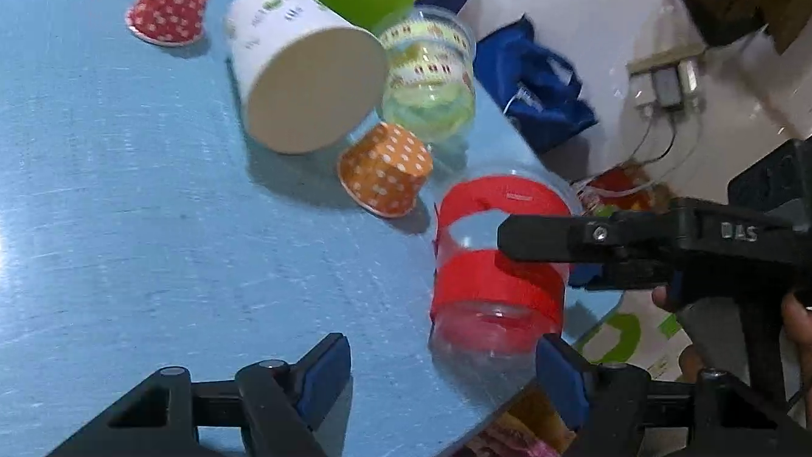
Suppose a gust pushed the orange dotted cup at <383, 171> rightward in the camera's view. Would that bring it nearer to the red dotted paper cup at <167, 11> side to side? -> no
If only the right half of the picture were kept, would the red dotted paper cup at <167, 11> be cropped out? -> yes
If you rotated this photo by 180 degrees, would the orange dotted cup at <383, 171> be the lower of the two, compared with the white paper cup at <309, 72>? -> no
